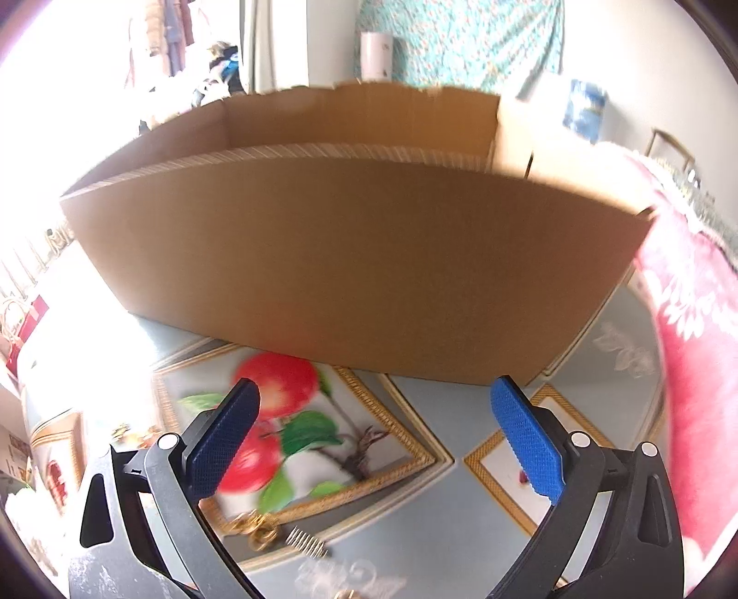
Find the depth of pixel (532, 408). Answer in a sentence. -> I'd estimate 8.0cm.
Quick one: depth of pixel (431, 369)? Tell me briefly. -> Estimated at 12.1cm.
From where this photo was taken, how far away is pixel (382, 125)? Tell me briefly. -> Looks like 22.1cm.
